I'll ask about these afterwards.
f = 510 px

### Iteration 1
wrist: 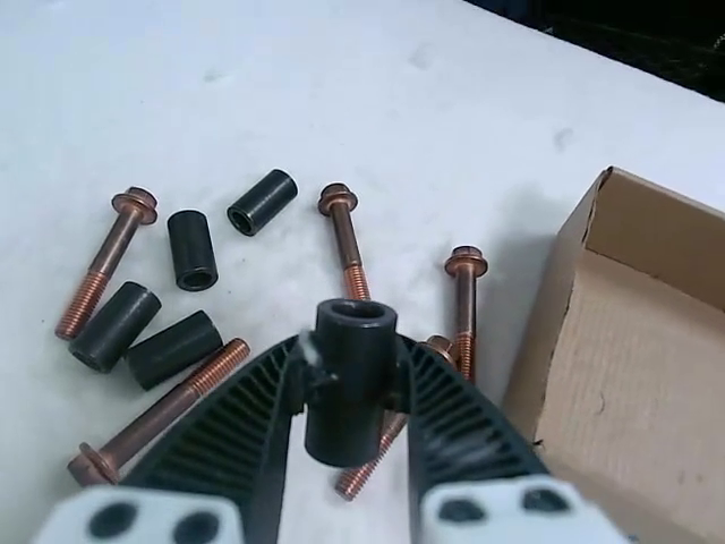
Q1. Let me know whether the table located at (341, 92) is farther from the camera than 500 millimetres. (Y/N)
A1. N


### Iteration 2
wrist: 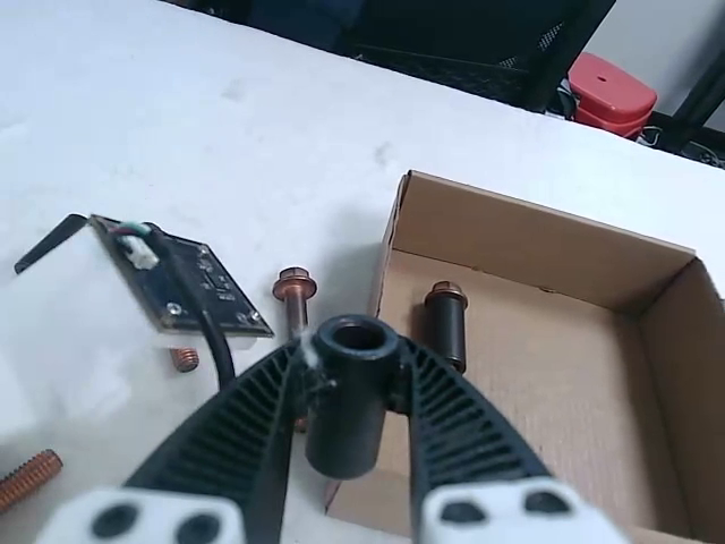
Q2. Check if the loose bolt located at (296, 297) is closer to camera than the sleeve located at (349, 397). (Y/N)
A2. N

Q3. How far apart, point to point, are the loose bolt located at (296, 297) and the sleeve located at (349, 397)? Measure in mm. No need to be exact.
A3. 169 millimetres or so.

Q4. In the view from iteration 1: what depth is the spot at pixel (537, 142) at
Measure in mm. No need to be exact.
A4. Around 336 millimetres.

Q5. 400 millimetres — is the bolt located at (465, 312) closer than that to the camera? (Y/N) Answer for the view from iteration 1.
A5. Y

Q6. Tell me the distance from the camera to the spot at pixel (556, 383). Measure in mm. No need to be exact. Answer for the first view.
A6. Approximately 232 millimetres.

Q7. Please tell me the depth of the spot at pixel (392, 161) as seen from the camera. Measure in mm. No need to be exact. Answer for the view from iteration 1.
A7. Roughly 304 millimetres from the viewpoint.

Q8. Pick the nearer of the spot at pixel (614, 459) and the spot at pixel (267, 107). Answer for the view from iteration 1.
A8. It's the spot at pixel (614, 459).

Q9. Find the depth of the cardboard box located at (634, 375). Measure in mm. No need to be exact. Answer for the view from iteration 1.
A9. 243 millimetres or so.

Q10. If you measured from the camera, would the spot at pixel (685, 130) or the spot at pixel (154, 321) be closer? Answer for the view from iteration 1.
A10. The spot at pixel (154, 321), it seems.

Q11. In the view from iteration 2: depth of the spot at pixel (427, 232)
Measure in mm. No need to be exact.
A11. It's 334 millimetres away.

